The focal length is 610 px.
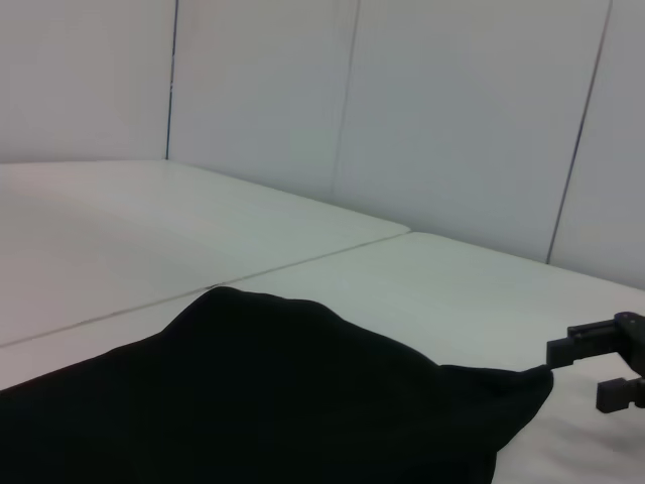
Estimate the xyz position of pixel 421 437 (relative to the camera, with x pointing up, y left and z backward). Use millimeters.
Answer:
(-113, -62, -363)

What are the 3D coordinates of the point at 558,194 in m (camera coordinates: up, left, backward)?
(0.068, -0.327, -0.833)

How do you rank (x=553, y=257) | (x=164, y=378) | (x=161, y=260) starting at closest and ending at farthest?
(x=164, y=378)
(x=161, y=260)
(x=553, y=257)

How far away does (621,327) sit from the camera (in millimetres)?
401

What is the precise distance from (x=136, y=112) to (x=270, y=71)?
10.34 inches

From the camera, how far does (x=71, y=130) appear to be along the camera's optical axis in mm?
1035

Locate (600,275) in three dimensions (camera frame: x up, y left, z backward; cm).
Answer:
(-4.1, -37.5, -81.7)

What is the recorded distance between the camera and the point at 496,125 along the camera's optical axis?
862 mm

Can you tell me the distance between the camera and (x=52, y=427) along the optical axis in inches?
13.01

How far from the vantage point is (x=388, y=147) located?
0.956 m

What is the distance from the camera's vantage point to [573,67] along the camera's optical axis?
0.799 metres

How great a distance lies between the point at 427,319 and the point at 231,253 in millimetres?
237

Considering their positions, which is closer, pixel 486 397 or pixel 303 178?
pixel 486 397

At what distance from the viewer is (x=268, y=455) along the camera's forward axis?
0.329 meters

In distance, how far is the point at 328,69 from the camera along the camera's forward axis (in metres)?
0.992

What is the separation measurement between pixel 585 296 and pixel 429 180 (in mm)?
301

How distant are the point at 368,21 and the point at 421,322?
1.832ft

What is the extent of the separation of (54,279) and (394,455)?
0.350m

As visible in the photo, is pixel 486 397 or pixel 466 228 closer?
pixel 486 397

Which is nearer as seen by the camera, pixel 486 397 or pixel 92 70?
pixel 486 397

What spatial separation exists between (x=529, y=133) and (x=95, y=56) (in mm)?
702

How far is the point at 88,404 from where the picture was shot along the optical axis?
1.166 feet

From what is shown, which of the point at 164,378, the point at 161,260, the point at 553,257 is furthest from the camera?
the point at 553,257
